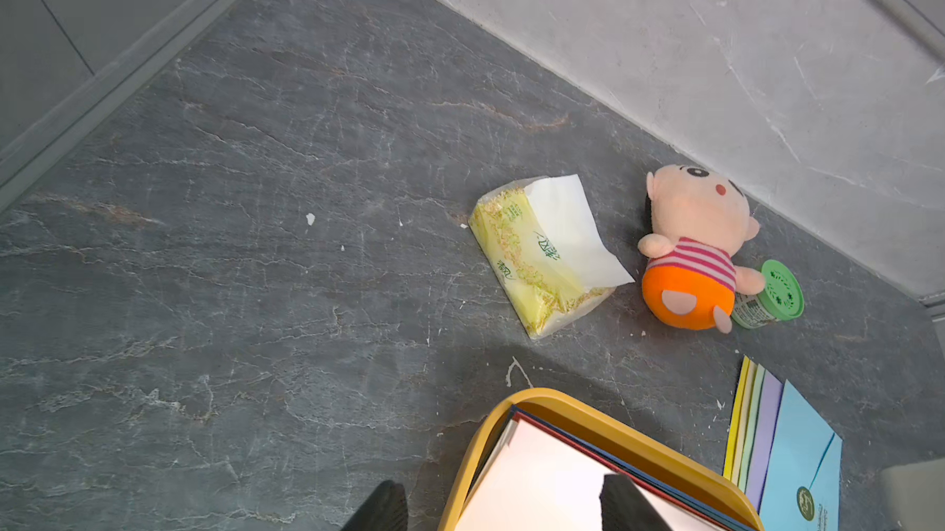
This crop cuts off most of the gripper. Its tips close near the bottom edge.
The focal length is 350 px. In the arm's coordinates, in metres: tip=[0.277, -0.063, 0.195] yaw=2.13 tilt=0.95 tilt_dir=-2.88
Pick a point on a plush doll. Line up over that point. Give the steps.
Plush doll: at (703, 222)
Going straight down, the gripper lands at: (408, 484)
Offset right in the picture ≈ 0.257 m
Offset up in the picture ≈ 0.220 m
Picture right, in the arm's axes = (cos(yaw), sin(yaw)) = (cos(2.13), sin(2.13)) = (-0.531, 0.848)
Picture up, in the arm's axes = (-sin(yaw), cos(yaw)) = (-0.848, -0.531)
Move = offset right × picture right + offset up × picture up = 0.257 × (-0.531, 0.848) + 0.220 × (-0.848, -0.531) = (-0.323, 0.101) m
Goal = tip + move = (0.277, -0.063) + (-0.323, 0.101) = (-0.046, 0.038) m
Length of the move = √((-0.323)² + 0.101²) = 0.338 m
Already lined up (within 0.02 m)? 0.338 ≥ 0.02, so no
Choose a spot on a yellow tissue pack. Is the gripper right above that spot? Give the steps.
Yellow tissue pack: at (534, 255)
Going straight down, the gripper lands at: (408, 484)
Offset right in the picture ≈ 0.082 m
Offset up in the picture ≈ 0.165 m
Picture right, in the arm's axes = (cos(yaw), sin(yaw)) = (cos(2.13), sin(2.13)) = (-0.531, 0.848)
Picture up, in the arm's axes = (-sin(yaw), cos(yaw)) = (-0.848, -0.531)
Move = offset right × picture right + offset up × picture up = 0.082 × (-0.531, 0.848) + 0.165 × (-0.848, -0.531) = (-0.183, -0.018) m
Goal = tip + move = (0.277, -0.063) + (-0.183, -0.018) = (0.094, -0.081) m
Length of the move = √((-0.183)² + (-0.018)²) = 0.184 m
Lined up (within 0.02 m)? 0.184 ≥ 0.02, so no
